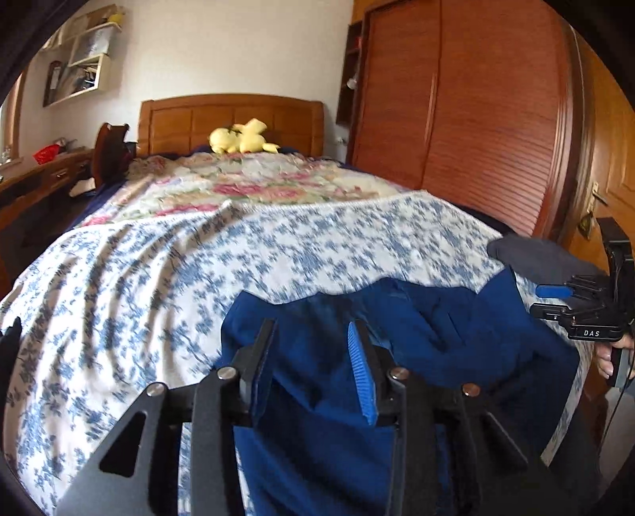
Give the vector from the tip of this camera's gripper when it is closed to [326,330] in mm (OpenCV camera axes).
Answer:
(13, 43, 145)

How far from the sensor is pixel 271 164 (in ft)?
4.505

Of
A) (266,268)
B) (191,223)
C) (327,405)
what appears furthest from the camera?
(191,223)

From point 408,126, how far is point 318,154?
897 mm

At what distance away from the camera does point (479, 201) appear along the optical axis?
0.857m

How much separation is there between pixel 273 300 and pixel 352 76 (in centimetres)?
211.1

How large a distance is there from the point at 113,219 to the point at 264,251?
534 millimetres

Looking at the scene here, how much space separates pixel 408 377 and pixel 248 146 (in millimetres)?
1667

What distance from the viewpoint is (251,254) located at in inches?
18.32

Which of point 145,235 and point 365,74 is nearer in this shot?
point 145,235

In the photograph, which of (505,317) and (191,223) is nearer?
(505,317)

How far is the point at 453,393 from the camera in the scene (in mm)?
68

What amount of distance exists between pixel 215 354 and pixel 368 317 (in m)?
0.202

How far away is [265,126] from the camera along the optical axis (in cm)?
150.7

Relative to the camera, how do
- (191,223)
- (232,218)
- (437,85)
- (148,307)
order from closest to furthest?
(148,307), (191,223), (232,218), (437,85)

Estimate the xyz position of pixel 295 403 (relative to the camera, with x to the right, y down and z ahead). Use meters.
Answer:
(-0.018, 0.124, 0.191)

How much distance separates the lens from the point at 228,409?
0.062m

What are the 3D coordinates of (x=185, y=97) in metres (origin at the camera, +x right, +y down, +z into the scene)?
(-0.946, -1.214, 1.279)

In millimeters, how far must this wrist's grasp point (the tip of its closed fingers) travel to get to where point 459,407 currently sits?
87

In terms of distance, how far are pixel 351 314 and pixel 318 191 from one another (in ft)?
2.381

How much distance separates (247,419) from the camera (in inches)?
2.49

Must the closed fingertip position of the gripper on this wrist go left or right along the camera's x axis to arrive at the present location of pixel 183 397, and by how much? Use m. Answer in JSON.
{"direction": "left", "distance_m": 0.045}

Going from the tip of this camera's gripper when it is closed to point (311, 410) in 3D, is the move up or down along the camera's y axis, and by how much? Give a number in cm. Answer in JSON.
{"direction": "down", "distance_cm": 9.4}

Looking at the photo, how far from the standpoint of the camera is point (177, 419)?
0.060 meters

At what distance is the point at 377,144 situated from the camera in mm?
1428

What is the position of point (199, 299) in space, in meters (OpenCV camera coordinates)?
(-0.173, 0.053, 0.331)

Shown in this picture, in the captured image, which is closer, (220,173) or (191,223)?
(191,223)
